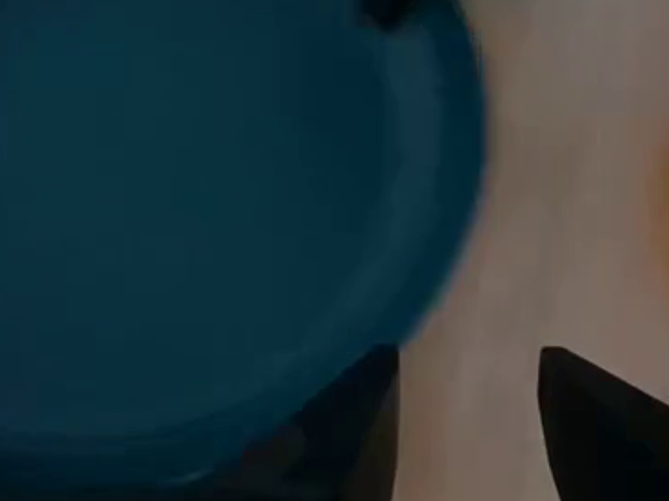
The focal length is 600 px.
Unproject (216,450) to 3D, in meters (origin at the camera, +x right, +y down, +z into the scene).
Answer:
(-0.035, 0.060, 0.184)

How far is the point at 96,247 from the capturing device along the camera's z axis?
19.7cm

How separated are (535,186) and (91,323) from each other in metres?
0.156

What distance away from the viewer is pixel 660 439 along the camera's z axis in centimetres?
6.4

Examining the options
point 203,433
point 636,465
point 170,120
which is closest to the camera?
point 636,465

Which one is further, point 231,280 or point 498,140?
point 498,140

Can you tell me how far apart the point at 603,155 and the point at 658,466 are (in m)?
0.183

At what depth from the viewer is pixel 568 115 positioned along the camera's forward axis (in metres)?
0.224

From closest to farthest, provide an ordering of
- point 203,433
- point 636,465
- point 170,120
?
1. point 636,465
2. point 203,433
3. point 170,120

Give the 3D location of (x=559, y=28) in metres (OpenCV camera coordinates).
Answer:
(0.092, -0.091, 0.236)

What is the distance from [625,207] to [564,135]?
0.118 ft

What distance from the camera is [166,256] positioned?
7.72 inches

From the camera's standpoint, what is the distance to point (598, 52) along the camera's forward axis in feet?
0.760

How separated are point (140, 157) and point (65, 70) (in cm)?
4.0

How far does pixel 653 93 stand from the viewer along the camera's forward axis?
22.5 cm

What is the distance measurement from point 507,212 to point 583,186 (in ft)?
0.104

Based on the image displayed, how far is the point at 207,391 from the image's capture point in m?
0.187

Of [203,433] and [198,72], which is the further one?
[198,72]

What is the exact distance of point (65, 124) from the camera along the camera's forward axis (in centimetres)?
20.7

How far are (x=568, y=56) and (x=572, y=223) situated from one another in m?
0.072

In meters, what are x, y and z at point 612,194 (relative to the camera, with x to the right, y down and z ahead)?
(0.105, -0.021, 0.213)

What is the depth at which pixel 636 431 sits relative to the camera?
66 millimetres
